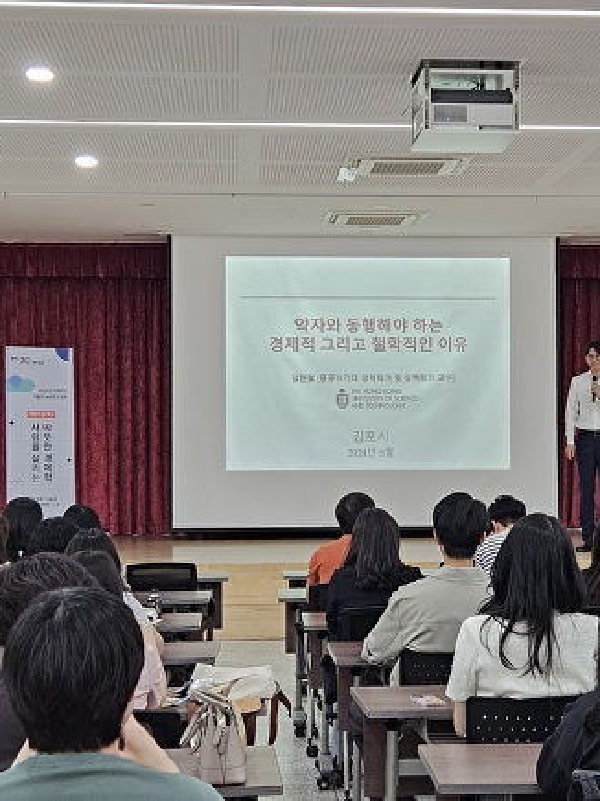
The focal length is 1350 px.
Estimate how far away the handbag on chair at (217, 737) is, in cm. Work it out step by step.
Edge pixels: (211, 691), (211, 784)
Physical size ≈ 19.6 cm
Size in pixels = 784 - 691 = 93 px
Distance = focal length * physical size / size in pixels = 1350 * 19.6 / 93 = 284.5 cm
